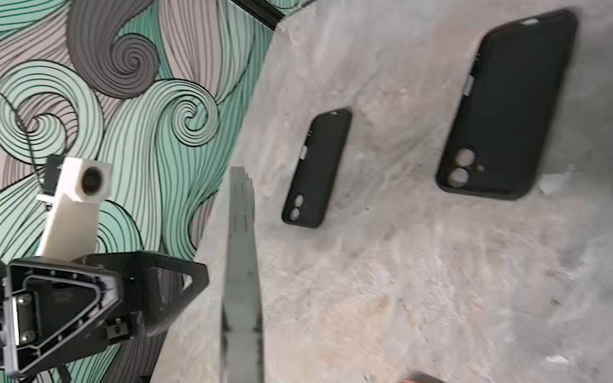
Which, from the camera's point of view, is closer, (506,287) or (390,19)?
(506,287)

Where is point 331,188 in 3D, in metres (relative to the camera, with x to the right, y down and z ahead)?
(0.027, -0.004, 0.499)

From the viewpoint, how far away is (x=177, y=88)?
749 millimetres

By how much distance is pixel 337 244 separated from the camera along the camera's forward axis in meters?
0.459

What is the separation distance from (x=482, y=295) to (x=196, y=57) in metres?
0.652

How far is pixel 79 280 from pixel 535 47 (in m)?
0.387

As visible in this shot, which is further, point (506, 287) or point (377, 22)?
point (377, 22)

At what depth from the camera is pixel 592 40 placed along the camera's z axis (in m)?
0.334

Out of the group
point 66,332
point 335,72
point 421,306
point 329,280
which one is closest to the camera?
point 66,332

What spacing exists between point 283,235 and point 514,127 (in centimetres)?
29.0

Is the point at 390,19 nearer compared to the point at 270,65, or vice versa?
the point at 390,19

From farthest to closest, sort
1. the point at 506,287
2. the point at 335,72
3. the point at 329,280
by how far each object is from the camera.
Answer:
the point at 335,72 → the point at 329,280 → the point at 506,287

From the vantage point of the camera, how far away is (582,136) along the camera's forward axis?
31.5 centimetres

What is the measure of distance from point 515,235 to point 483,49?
17.3 centimetres

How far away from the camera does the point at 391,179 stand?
17.06 inches

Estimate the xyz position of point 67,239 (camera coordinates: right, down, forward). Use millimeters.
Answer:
(-183, 35, 281)

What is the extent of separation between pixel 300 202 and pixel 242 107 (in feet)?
1.257

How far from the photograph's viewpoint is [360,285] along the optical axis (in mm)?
413

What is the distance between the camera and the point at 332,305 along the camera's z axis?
1.410 ft

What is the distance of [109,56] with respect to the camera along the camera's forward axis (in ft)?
2.191

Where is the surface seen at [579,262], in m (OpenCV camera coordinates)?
(0.170, 0.042, 0.289)

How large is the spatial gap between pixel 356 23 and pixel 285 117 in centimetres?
16.8

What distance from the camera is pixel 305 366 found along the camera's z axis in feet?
1.401
